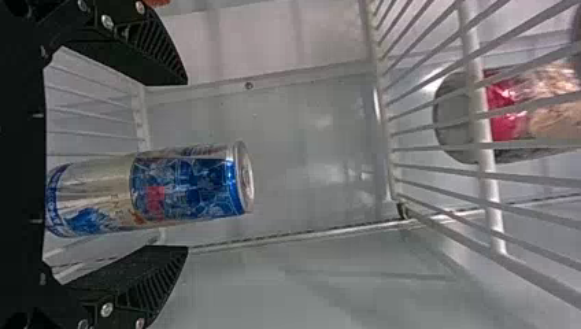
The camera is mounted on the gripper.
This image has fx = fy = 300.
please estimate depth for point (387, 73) It's roughly 32.0 centimetres from the lens.
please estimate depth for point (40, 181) It's roughly 8.1 centimetres from the lens.
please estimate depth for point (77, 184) It's roughly 19.1 centimetres from the lens.
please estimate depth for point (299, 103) It's roughly 35.6 centimetres from the lens.
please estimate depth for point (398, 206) It's roughly 33.0 centimetres from the lens.
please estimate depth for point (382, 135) It's roughly 35.1 centimetres from the lens.
